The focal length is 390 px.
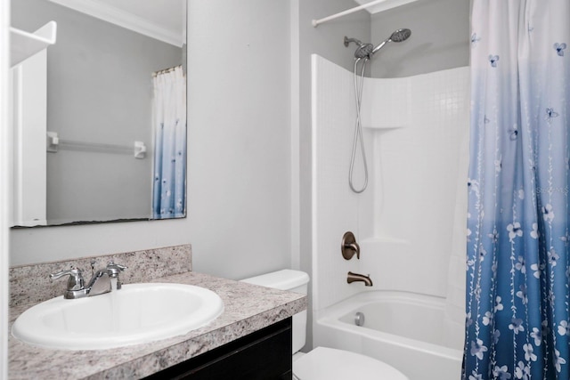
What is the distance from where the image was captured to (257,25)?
6.15 ft

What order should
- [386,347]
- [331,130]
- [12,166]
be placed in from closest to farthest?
[12,166]
[386,347]
[331,130]

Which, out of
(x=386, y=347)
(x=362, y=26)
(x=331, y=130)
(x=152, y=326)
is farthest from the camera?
(x=362, y=26)

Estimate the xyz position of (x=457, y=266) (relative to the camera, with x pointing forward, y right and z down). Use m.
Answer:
(2.18, 0.97, 0.43)

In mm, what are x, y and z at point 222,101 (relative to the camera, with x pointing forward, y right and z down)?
(1683, -273, -384)

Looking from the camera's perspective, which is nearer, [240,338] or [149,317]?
[240,338]

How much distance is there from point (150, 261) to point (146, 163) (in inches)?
13.8

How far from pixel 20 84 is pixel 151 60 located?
46 centimetres

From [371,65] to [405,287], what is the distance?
5.24ft

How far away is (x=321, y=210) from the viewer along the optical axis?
7.18 ft

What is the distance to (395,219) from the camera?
275 centimetres

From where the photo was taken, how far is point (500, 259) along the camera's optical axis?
162 centimetres

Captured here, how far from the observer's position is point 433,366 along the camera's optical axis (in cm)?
171

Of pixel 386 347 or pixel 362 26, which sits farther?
pixel 362 26

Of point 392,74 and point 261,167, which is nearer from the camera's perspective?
point 261,167

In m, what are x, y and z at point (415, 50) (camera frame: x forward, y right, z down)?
(2.68, 0.90, -0.97)

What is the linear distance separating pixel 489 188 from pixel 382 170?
1.20 metres

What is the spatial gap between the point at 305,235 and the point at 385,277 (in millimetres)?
880

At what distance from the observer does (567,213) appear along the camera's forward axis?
4.81ft

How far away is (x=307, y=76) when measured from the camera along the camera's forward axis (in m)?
2.13

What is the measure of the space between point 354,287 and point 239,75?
1512mm

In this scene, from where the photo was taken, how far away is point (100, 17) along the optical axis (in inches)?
50.1

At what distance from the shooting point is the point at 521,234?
157 centimetres
